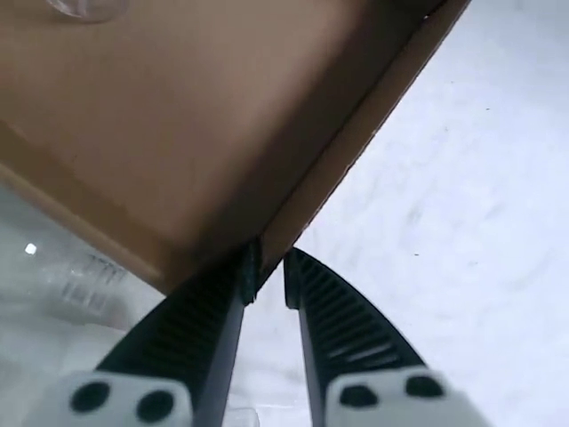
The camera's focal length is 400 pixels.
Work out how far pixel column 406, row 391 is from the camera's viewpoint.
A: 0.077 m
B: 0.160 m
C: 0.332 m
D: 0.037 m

A

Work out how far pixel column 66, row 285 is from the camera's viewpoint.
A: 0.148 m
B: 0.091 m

A

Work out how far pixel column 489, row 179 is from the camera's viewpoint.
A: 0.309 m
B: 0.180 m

B

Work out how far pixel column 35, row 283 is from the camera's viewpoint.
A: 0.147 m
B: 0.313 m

A

